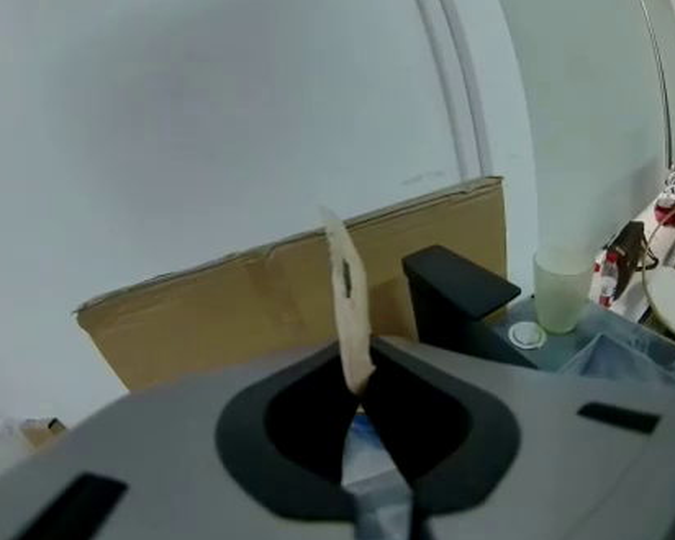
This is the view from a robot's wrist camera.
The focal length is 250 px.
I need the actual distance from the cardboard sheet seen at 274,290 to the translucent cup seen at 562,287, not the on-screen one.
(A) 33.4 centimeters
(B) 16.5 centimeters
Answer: A
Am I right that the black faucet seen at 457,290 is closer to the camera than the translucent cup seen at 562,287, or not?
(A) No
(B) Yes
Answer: B
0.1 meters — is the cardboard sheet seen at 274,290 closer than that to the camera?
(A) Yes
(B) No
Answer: B
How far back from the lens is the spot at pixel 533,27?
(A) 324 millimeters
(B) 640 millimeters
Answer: A
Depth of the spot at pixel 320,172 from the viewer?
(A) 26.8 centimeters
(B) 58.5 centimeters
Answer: A
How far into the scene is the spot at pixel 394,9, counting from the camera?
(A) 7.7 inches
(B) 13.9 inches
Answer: A
